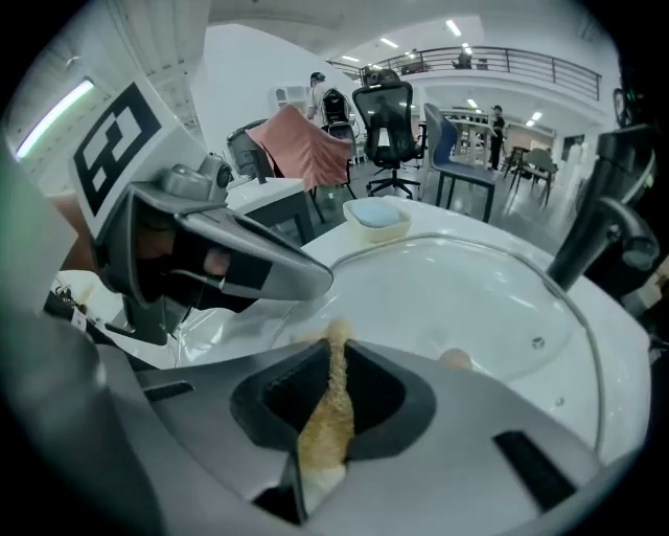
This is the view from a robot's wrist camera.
Give the depth of the point at column 338, row 351 relative to the camera.
A: 50 millimetres
B: 100 millimetres
B
Which one is deeper in the image, the point at column 378, row 297 or the point at column 396, row 133?
A: the point at column 378, row 297
B: the point at column 396, row 133
B
Does the camera see the point at column 355, row 305 from a shorter distance than the point at column 421, row 262?
A: No
B: Yes
B
What's the depth of the point at column 352, row 307 in this frame?
A: 96 millimetres
B: 142 millimetres
B
Please report the distance between the lens and the point at column 279, row 341.
A: 173 millimetres
B: 117 millimetres
B
